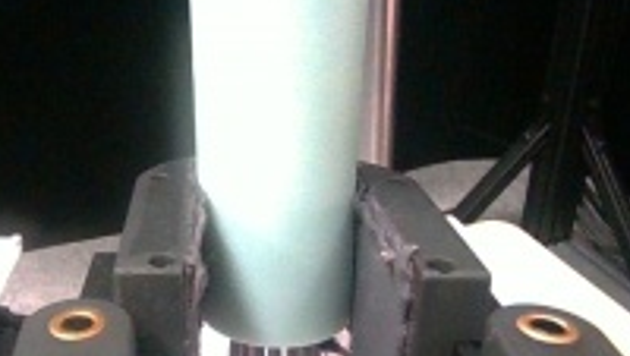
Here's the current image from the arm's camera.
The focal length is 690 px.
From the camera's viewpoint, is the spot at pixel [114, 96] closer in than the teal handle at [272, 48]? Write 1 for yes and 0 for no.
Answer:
0
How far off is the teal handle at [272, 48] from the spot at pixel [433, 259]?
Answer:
0.031 metres
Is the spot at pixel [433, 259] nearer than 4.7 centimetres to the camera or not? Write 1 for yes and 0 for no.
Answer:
0
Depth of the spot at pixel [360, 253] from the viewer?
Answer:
0.098 metres
